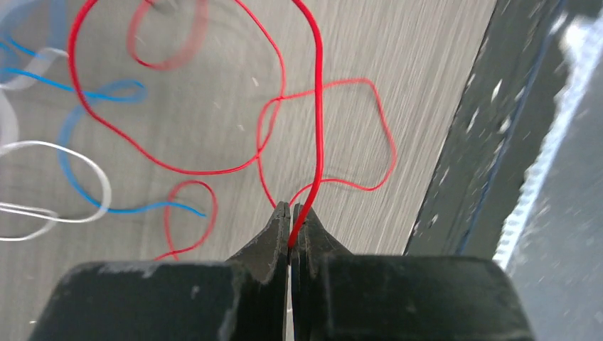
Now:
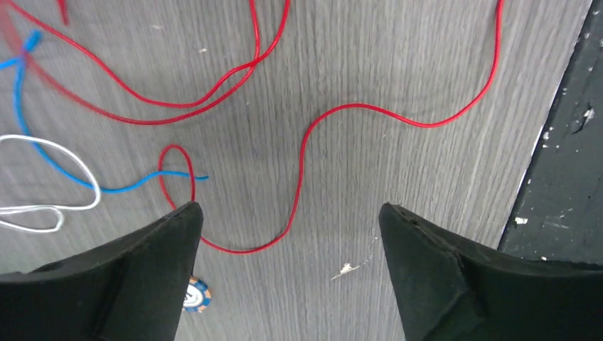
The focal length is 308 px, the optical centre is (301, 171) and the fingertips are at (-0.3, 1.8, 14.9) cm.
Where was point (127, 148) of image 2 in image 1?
[148, 177]
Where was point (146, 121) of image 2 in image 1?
[174, 166]
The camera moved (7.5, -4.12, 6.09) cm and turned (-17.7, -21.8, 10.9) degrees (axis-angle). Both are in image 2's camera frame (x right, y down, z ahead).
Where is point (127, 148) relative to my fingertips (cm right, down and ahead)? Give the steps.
Same point in image 1: (148, 177)
Lens distortion: small
With the camera's turn undone = (148, 177) rotated by (17.7, 21.8, -10.9) degrees = (269, 100)
Disparity in x = 269 - 127 = 142 px
Pixels from centre = 269 - 301 = -32 px
Depth = (focal length × move right - pixels from centre × move ahead) / disparity = (308 × 7.5 - (-32) × 6.09) / 142 = (2310 - (-194.88)) / 142 = 2504.88 / 142 = 17.6 cm
Right of the camera = (x - centre x) × depth / focal length = (127 - 301) × 17.6 / 308 = -9.9 cm
Down from the camera = (y - centre y) × depth / focal length = (148 - 171) × 17.6 / 308 = -1.3 cm
From the fingertips = (right, down, depth) - fingertips = (-9.9, -1.3, 17.6) - (-0.3, 1.8, 14.9) = (-9.6, -3.1, 2.7) cm
If I closed now, would that point be between the fingertips? no
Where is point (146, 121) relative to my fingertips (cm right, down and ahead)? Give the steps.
Same point in image 1: (174, 166)
Lens distortion: small
With the camera's turn undone = (174, 166) rotated by (17.7, 21.8, -10.9) degrees = (288, 84)
Disparity in x = 288 - 146 = 142 px
Pixels from centre = 288 - 301 = -13 px
Depth = (focal length × move right - pixels from centre × move ahead) / disparity = (308 × 7.5 - (-13) × 6.09) / 142 = (2310 - (-79.17)) / 142 = 2389.17 / 142 = 16.8 cm
Right of the camera = (x - centre x) × depth / focal length = (146 - 301) × 16.8 / 308 = -8.5 cm
Down from the camera = (y - centre y) × depth / focal length = (121 - 171) × 16.8 / 308 = -2.7 cm
From the fingertips = (right, down, depth) - fingertips = (-8.5, -2.7, 16.8) - (-0.3, 1.8, 14.9) = (-8.2, -4.5, 1.9) cm
If I closed now, would that point be between the fingertips? no
